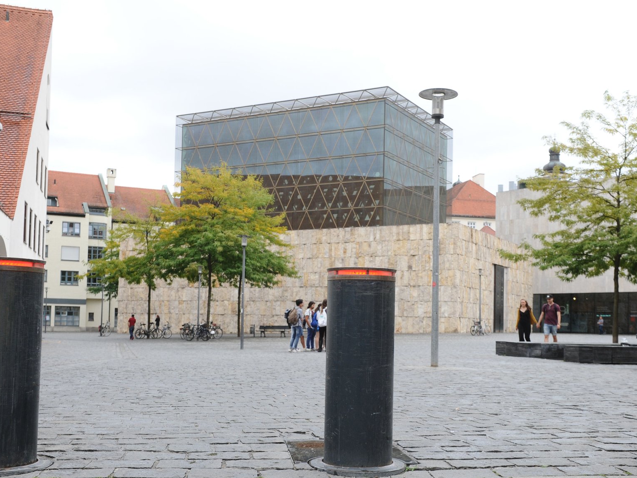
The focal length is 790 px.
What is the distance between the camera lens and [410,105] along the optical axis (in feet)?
189

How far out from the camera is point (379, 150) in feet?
180

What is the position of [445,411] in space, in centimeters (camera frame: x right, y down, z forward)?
(139, 189, 861)

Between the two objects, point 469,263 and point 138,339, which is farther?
point 469,263

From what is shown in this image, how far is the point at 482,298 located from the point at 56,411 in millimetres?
46517

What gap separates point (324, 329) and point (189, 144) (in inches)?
1754

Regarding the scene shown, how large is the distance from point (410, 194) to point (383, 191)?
151 inches

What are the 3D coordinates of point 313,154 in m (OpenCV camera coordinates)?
(-0.33, -6.28, 58.36)

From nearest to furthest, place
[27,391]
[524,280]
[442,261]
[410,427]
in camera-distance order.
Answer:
[27,391] < [410,427] < [442,261] < [524,280]

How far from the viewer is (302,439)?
657 centimetres

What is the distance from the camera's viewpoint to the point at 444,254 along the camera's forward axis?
49.7 m

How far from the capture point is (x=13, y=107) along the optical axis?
28067 mm

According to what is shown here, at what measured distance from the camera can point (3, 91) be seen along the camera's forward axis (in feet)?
92.6

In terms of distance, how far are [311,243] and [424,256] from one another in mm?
8973

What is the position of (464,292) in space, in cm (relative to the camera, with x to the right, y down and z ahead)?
(939, 341, 5043)

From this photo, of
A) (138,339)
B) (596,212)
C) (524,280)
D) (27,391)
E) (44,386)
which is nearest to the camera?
(27,391)

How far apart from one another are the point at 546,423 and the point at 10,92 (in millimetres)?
25447

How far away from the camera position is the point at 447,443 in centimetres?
643

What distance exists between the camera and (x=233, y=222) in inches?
1420

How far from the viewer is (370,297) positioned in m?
5.22

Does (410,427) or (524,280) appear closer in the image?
(410,427)

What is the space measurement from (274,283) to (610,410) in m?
31.8

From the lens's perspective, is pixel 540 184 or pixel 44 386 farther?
pixel 540 184
